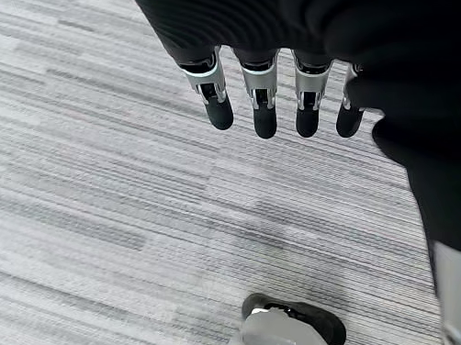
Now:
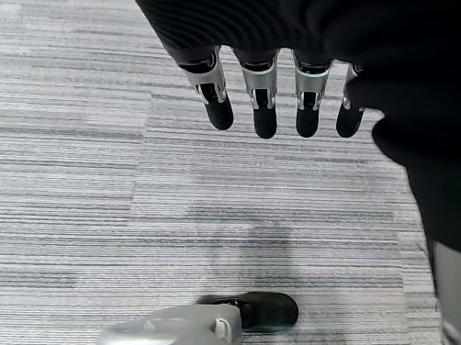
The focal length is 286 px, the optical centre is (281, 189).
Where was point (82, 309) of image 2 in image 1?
[142, 273]
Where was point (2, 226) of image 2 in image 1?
[87, 176]
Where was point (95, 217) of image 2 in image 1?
[172, 188]
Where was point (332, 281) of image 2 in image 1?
[386, 314]
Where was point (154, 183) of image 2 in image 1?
[232, 170]
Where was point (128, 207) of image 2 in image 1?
[203, 187]
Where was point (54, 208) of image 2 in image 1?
[137, 171]
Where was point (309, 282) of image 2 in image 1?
[362, 308]
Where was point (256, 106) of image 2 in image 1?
on the gripper
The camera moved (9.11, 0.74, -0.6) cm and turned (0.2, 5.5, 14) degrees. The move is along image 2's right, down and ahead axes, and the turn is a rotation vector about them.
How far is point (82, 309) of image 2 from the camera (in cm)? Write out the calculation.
Match in image 1: (142, 273)
Lens distortion: small
Without the rotation = (142, 273) rotated by (-0.2, -5.5, -14) degrees = (133, 314)
Disparity in x = 133 - 82 = 51 px
Pixels from centre = 133 - 281 = -148 px
Depth = (focal length * move right - pixels from centre * move ahead) / disparity = (286 * 9.11 - (-148) * (-0.6)) / 51 = (2605.46 - 88.8) / 51 = 2516.66 / 51 = 49.3 cm
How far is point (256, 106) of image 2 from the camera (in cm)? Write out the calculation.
Match in image 1: it moves with the camera, so can't triangulate
Estimated depth: about 17.8 cm
